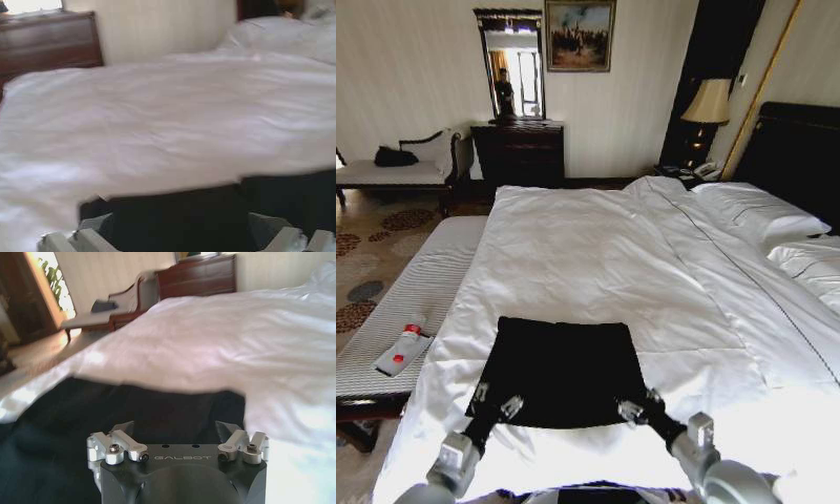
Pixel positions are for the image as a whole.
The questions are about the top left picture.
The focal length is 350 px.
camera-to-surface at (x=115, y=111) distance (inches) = 35.2
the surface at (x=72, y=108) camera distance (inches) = 38.5
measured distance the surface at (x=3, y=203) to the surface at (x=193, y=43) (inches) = 136.5
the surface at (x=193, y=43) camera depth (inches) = 149.5
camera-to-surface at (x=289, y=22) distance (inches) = 61.7
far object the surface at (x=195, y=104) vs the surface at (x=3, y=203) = surface at (x=195, y=104)
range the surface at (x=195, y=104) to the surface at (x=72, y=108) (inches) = 13.8
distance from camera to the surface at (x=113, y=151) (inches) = 25.4
